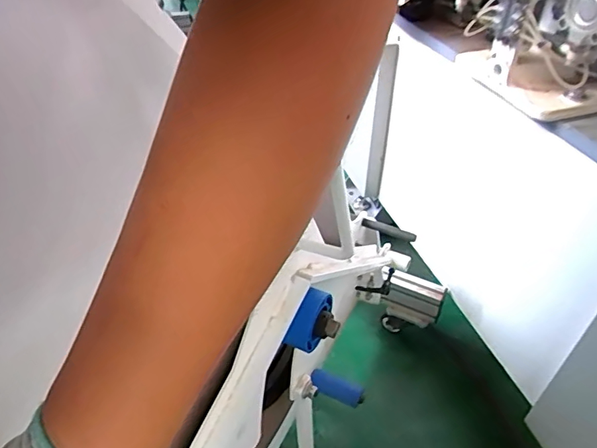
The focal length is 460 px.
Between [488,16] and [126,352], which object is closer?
[126,352]

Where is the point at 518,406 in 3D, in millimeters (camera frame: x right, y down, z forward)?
(441, 366, 920)

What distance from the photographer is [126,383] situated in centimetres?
17.8

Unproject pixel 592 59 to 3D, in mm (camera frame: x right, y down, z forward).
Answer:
(376, -210, 587)

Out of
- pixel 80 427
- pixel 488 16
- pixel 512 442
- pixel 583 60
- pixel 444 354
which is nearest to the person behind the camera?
pixel 80 427

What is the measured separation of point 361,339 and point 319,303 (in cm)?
64.4

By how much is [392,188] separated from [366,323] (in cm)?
34.5

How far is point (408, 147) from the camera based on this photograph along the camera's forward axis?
1.050 meters

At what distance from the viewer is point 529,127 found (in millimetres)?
683

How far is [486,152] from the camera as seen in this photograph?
0.828m

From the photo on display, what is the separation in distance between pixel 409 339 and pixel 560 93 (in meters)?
0.655

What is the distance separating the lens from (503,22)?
613mm

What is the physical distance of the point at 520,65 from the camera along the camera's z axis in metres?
0.665

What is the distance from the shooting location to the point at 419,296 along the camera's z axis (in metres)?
0.994

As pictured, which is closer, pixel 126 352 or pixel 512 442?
pixel 126 352

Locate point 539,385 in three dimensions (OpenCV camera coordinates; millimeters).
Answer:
(415, 278, 791)

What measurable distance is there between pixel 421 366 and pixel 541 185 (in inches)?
19.68

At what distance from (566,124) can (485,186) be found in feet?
0.922

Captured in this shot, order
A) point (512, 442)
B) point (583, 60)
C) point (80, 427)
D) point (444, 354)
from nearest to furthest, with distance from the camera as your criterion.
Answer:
point (80, 427)
point (583, 60)
point (512, 442)
point (444, 354)

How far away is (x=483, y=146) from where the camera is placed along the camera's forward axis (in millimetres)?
825

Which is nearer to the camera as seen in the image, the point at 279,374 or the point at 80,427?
the point at 80,427

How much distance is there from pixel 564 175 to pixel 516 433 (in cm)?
53.0

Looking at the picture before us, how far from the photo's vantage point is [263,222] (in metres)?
0.184
